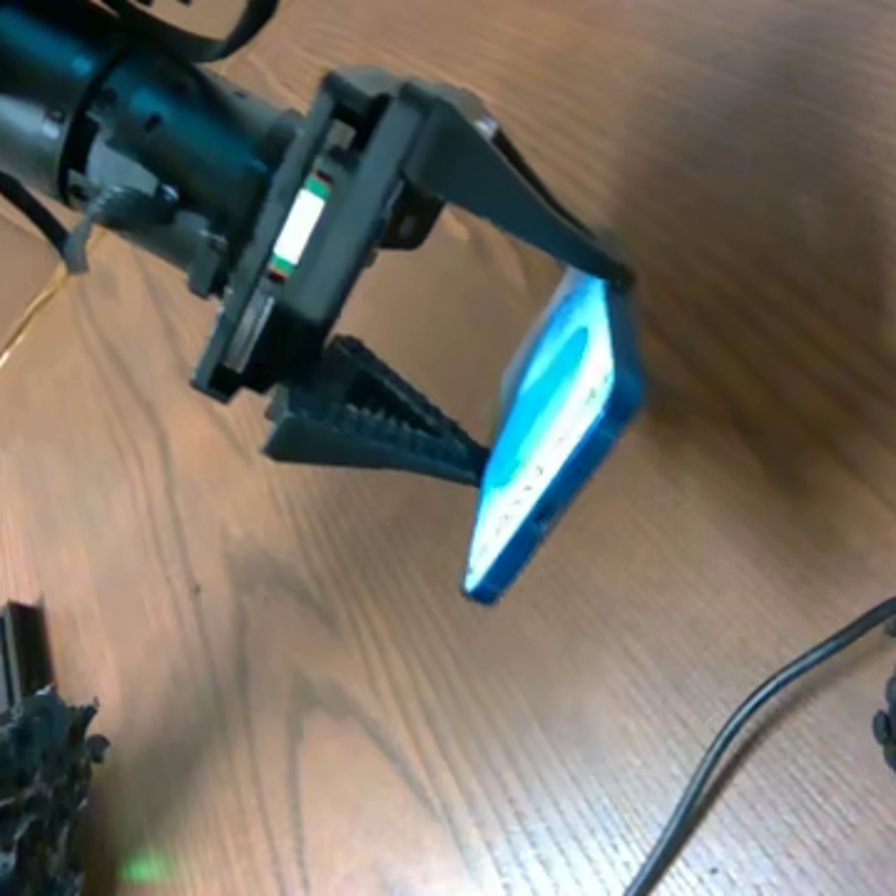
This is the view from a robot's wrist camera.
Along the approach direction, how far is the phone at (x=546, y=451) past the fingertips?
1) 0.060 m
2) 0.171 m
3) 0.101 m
3
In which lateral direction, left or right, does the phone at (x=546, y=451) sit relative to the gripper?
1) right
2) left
1
